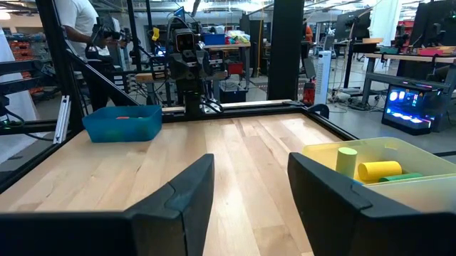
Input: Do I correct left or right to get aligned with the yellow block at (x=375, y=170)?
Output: Right.
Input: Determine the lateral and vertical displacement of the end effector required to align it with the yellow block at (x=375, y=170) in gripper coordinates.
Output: 244 millimeters right, 151 millimeters down.
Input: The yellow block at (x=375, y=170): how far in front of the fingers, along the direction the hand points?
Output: 253 millimeters.
